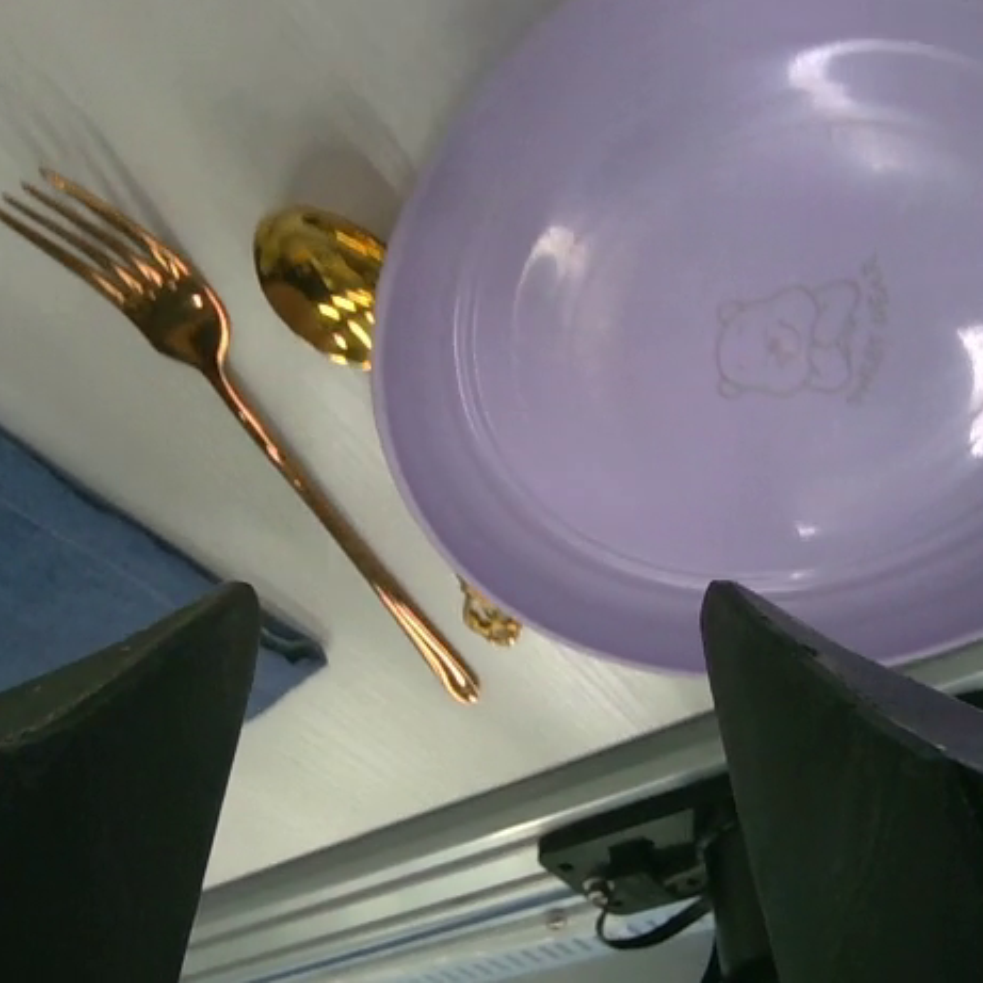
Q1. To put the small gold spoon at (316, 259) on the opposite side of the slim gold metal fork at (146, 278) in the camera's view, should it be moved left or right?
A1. Left.

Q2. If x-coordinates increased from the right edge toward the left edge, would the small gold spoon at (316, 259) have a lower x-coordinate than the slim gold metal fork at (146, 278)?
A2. Yes.

